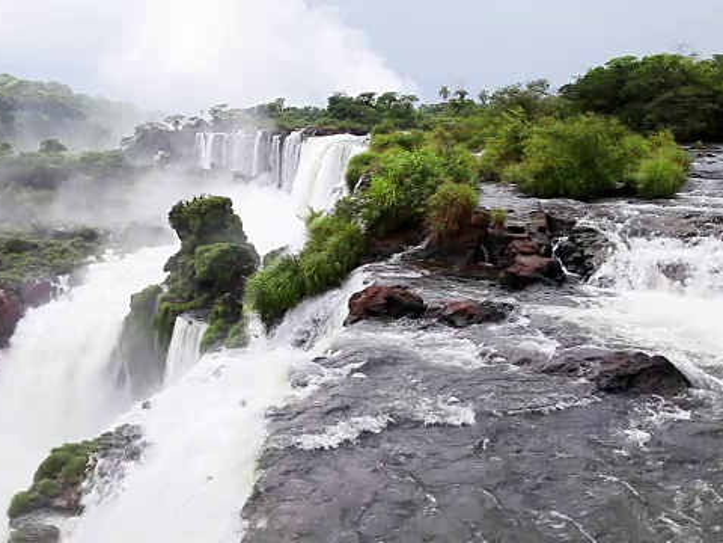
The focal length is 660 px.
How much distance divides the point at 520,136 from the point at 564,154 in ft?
15.9

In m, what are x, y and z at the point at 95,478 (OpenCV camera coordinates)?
(-2.95, 2.29, 7.21)

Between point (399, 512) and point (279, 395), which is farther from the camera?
point (279, 395)

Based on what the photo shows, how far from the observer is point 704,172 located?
65.4 feet

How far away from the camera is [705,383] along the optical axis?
7839 millimetres

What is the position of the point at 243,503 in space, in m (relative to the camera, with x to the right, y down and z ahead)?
(-1.04, 2.02, 5.74)

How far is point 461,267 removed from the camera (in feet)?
40.7

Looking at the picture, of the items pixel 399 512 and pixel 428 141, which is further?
pixel 428 141

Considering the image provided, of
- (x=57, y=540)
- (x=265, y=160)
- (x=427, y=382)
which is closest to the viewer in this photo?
(x=57, y=540)

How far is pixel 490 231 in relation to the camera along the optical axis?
12.7 m

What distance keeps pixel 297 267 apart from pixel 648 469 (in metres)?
7.20

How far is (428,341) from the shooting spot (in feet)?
30.3

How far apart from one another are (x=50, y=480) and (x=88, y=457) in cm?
50

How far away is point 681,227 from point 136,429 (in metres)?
10.4

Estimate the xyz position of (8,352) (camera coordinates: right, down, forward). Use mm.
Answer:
(-12359, 2818, 22649)

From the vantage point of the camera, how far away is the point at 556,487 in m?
5.93

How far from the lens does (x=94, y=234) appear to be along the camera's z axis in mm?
32094

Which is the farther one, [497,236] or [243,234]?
[243,234]

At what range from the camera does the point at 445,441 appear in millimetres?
6729

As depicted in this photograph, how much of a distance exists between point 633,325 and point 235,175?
34270 mm

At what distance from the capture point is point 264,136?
40.2m

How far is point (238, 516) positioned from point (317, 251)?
737cm

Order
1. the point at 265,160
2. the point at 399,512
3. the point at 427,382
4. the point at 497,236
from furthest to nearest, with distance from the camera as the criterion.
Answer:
the point at 265,160, the point at 497,236, the point at 427,382, the point at 399,512
